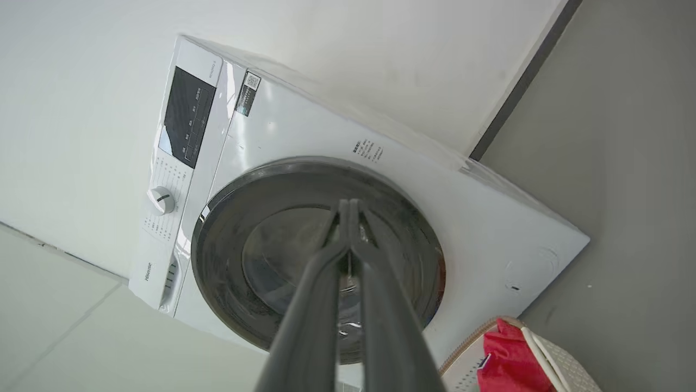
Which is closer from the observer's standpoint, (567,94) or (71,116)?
(567,94)

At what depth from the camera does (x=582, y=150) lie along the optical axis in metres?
0.637

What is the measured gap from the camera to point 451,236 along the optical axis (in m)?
0.506

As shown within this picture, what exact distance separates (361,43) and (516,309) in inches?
35.62

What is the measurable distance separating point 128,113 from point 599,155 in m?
1.553

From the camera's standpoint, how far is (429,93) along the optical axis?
97.5 centimetres

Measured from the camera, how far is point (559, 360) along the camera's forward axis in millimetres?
385

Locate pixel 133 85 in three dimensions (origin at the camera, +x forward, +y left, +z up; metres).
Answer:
(1.024, 0.826, 0.421)

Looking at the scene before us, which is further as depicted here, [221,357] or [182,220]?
[221,357]

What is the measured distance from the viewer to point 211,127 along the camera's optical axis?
0.455 m

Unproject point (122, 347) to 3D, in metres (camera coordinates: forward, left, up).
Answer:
(1.097, 0.944, -0.655)

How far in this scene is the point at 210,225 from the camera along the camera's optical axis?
47.8cm

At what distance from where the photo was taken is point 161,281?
594mm

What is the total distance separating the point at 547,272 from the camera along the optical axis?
0.535 metres

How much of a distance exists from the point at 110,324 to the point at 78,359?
0.602 feet

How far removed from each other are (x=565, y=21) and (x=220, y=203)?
1192mm

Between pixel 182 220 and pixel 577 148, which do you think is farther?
pixel 577 148
